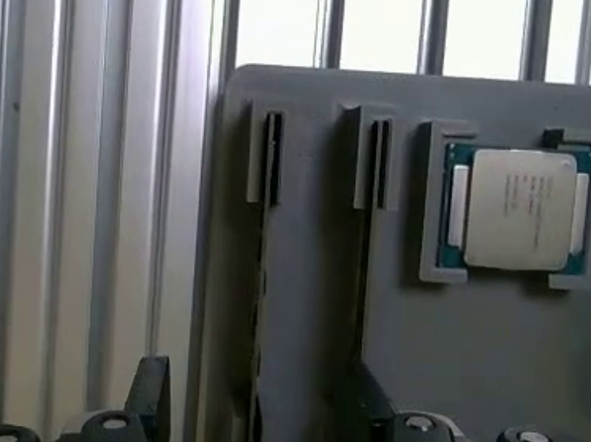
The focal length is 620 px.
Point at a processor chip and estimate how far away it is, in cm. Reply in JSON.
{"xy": [520, 194], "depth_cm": 21.7}
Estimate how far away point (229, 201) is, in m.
0.237
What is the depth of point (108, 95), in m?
0.240
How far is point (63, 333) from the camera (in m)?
0.243
